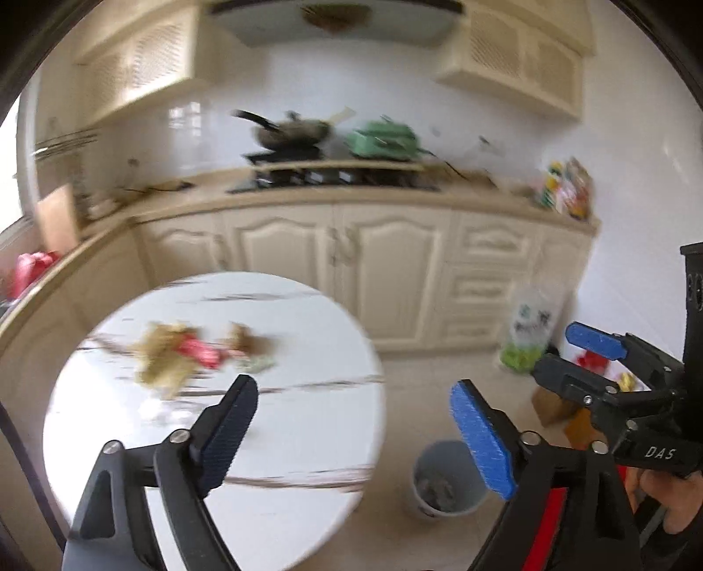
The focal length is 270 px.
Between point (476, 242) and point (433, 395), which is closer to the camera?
point (476, 242)

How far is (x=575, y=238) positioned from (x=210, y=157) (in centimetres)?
182.5

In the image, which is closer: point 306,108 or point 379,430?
point 379,430

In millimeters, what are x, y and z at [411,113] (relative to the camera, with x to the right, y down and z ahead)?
(305, -964, 1085)

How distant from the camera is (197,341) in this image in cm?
35.3

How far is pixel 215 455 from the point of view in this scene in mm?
72

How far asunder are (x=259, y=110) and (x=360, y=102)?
0.492 m

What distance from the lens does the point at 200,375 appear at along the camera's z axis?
0.319 m

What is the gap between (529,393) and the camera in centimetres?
110.6

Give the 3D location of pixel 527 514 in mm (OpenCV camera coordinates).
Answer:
(43, 50, 42)

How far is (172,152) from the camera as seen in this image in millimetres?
1092

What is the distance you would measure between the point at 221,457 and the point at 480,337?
1322 millimetres

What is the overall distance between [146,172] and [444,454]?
195.8cm

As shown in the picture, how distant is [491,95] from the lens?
3.242 feet

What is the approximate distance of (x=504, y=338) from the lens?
47.66 inches

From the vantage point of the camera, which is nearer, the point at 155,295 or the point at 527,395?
the point at 155,295

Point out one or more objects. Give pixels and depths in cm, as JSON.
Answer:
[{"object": "wok", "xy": [289, 131], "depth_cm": 79.3}, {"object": "round white marble table", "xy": [286, 413], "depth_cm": 28.5}, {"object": "plastic bag", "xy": [532, 333], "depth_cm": 105.1}, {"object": "grey bin", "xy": [444, 478], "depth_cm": 76.5}, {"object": "green pot", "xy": [382, 140], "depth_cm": 77.5}]

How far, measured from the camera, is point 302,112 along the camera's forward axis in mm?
1067
